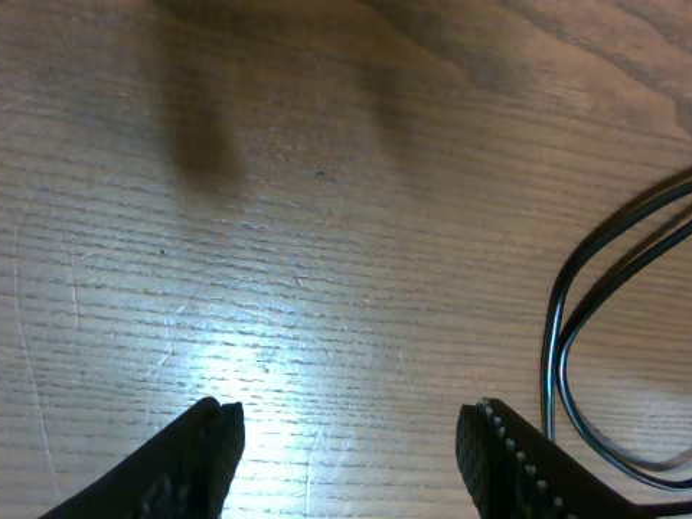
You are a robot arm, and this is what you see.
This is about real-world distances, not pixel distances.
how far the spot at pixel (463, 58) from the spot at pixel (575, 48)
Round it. 4 cm
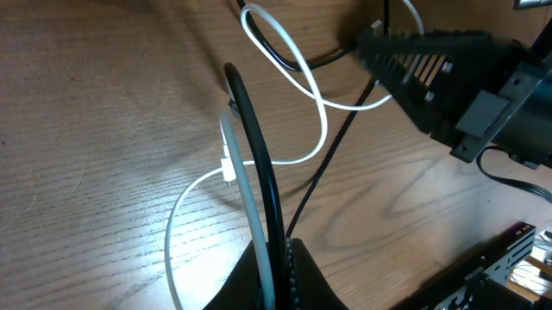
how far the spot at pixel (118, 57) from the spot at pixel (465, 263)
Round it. 55 cm
